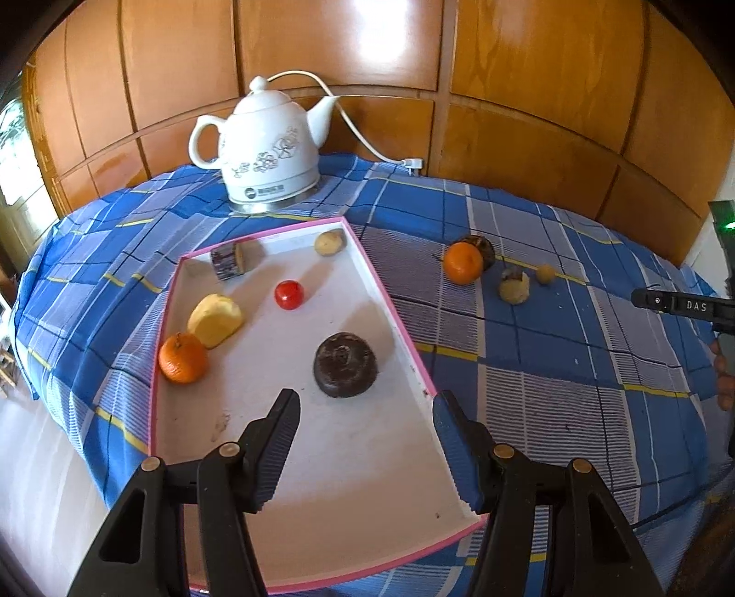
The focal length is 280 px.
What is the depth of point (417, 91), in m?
0.362
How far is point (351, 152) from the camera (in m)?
0.476
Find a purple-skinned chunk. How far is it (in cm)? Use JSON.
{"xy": [228, 261], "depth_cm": 24.6}
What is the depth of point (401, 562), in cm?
10.4
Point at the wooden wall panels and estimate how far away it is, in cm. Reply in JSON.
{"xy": [528, 106], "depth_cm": 31.8}
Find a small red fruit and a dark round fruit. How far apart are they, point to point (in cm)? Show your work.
Small red fruit: pixel (290, 294), depth ~ 22.8 cm
Dark round fruit: pixel (346, 364), depth ~ 18.0 cm
Offset in the image plane ~ 7.0 cm
Depth offset = 22.8 - 18.0 = 4.8 cm
Straight-line distance = sqrt(offset in the image plane**2 + depth offset**2) = sqrt(7.0**2 + 4.8**2) = 8.5 cm
